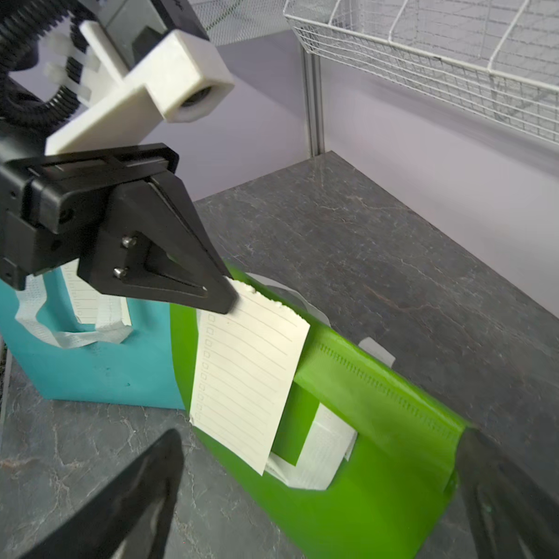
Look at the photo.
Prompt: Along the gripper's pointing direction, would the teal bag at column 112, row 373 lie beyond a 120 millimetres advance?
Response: Yep

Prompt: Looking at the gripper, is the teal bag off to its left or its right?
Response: left

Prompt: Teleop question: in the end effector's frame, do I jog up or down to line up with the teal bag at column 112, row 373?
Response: Down

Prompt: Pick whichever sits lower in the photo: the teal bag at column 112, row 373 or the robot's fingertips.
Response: The robot's fingertips

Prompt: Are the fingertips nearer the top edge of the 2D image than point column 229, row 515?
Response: Yep

